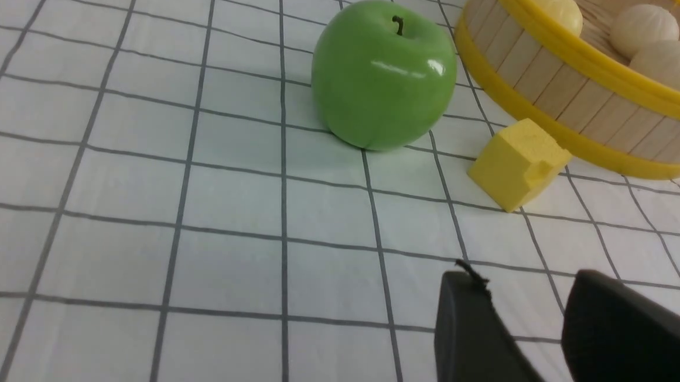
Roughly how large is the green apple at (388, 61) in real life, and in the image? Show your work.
Physical size: about 7.8 cm
Endpoints: (348, 142), (413, 12)
Size in pixels = sqrt((413 - 348)^2 + (142 - 12)^2) = 145 px
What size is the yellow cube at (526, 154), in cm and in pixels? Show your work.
Physical size: about 4.8 cm
Endpoints: (490, 195), (546, 132)
Size in pixels = sqrt((546 - 490)^2 + (195 - 132)^2) = 84 px
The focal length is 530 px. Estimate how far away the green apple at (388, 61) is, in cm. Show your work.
Distance from the camera = focal length * physical size / size in pixels = 530 * 7.8 / 145 = 28.5 cm
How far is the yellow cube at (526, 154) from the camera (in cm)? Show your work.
Distance from the camera = focal length * physical size / size in pixels = 530 * 4.8 / 84 = 30.3 cm
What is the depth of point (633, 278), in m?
0.297
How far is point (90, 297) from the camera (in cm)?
20.2
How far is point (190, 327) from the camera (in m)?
0.205
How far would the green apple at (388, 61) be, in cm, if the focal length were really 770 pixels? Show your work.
Distance from the camera = focal length * physical size / size in pixels = 770 * 7.8 / 145 = 41.4 cm
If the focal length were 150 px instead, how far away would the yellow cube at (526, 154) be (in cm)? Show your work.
Distance from the camera = focal length * physical size / size in pixels = 150 * 4.8 / 84 = 8.6 cm
